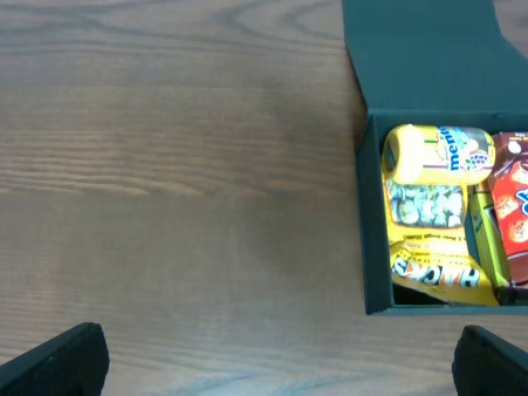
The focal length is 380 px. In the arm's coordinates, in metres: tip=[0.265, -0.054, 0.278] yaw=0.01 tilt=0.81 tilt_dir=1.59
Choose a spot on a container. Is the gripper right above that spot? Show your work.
Container: at (374, 223)
Where the gripper would land: (276, 349)
Error right in the image ≈ 0.090 m
Error up in the image ≈ 0.112 m
Image right, in the arm's axes = (cos(yaw), sin(yaw)) = (cos(0.01), sin(0.01)) = (1.000, 0.010)
Image up, in the arm's axes = (-sin(yaw), cos(yaw)) = (-0.010, 1.000)
Move = error right * image right + error up * image up = 0.090 * (1.000, 0.010) + 0.112 * (-0.010, 1.000) = (0.089, 0.113) m
Target = tip + move = (0.265, -0.054) + (0.089, 0.113) = (0.354, 0.059) m
Length of the move = sqrt(0.089^2 + 0.113^2) = 0.144 m
Lined up (within 0.02 m)? 0.144 >= 0.02, so no
